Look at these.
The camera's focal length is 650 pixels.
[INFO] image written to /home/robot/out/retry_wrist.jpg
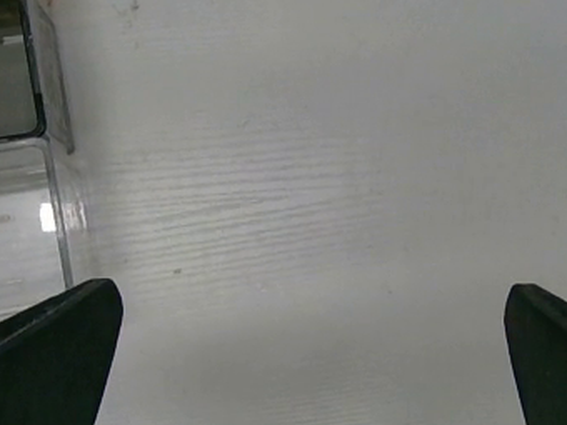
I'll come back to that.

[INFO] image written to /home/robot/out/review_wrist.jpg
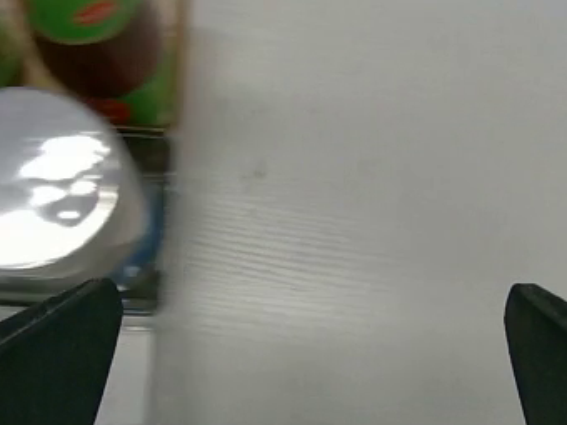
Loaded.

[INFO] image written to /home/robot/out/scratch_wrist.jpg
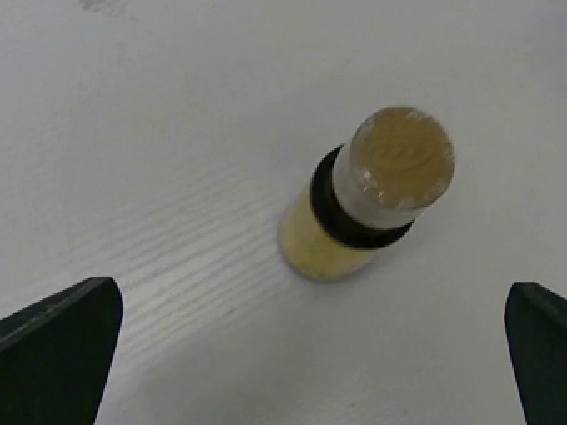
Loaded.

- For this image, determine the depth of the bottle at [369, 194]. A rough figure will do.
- ~164 mm
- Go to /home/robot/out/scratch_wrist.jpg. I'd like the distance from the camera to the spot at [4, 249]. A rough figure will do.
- ~300 mm
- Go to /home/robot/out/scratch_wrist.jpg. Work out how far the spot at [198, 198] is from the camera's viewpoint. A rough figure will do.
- ~310 mm
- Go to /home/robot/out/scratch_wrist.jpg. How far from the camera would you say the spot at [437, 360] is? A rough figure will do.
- ~304 mm
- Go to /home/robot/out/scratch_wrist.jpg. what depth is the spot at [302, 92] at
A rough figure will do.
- ~323 mm
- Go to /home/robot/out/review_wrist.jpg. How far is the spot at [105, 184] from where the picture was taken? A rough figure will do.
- ~201 mm
